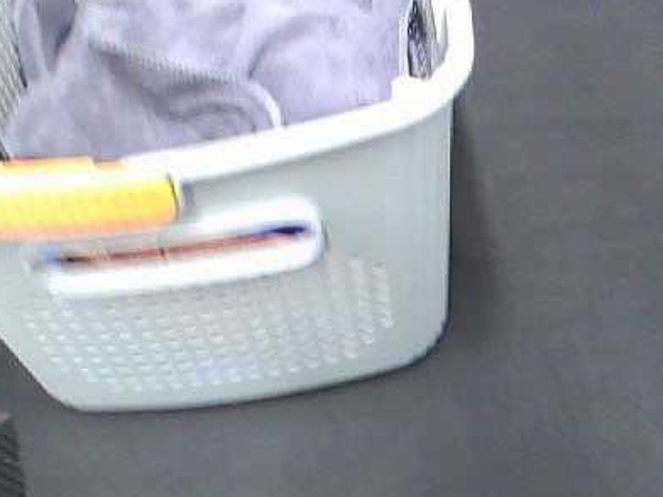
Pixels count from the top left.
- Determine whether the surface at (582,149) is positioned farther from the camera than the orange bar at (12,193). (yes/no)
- yes
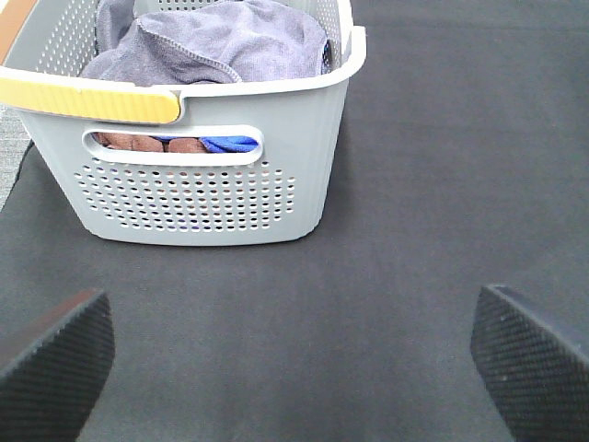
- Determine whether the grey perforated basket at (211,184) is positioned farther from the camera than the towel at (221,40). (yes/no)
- no
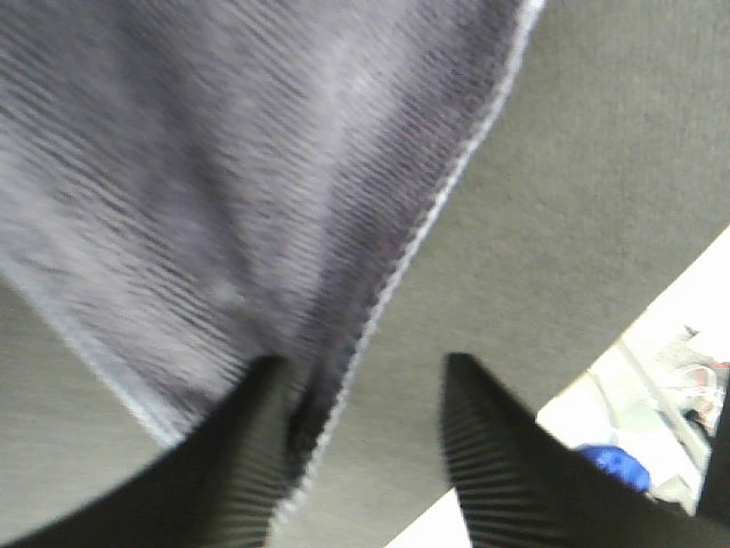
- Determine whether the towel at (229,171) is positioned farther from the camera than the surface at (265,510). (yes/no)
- yes
